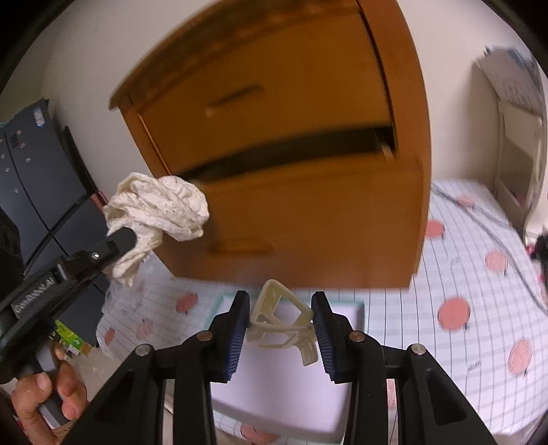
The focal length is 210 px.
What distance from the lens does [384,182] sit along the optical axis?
13.5cm

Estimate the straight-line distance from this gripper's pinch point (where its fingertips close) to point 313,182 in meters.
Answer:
0.088

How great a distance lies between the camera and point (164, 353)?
68 millimetres

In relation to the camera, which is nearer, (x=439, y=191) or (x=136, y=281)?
(x=439, y=191)

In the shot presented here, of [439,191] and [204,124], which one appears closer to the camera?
[204,124]

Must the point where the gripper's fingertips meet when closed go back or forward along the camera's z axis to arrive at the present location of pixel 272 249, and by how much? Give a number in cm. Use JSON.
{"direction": "forward", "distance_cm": 9.2}

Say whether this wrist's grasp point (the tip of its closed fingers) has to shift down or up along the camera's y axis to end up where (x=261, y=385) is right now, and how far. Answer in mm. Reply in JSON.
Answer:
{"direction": "down", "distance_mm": 202}

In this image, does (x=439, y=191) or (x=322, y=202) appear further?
(x=439, y=191)

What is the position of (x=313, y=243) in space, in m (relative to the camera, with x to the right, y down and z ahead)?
(0.034, 0.002, 0.198)

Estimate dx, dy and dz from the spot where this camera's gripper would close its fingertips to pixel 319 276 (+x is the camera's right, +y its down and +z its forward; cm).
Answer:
(4.6, 0.3, 10.2)

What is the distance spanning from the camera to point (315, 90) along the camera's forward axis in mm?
199

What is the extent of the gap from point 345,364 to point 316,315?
3.7 cm

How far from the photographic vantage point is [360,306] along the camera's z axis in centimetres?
32.5

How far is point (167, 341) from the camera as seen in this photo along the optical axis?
414 millimetres

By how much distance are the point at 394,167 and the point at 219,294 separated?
455 mm

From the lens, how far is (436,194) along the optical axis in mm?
470

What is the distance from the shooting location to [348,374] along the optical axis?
63 mm

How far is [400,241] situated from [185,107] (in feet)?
1.110

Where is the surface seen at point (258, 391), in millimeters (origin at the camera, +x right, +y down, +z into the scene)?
(-32, 247, 279)

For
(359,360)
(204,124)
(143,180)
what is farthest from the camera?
(204,124)

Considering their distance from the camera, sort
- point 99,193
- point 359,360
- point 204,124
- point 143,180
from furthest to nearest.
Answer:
1. point 99,193
2. point 204,124
3. point 143,180
4. point 359,360

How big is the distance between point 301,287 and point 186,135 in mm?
296

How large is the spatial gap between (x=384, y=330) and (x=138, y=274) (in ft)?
2.599

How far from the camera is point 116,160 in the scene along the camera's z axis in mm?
912

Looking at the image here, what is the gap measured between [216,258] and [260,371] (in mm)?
209

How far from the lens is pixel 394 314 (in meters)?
0.304

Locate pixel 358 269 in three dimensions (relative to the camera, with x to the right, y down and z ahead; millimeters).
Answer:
(84, 29, 205)
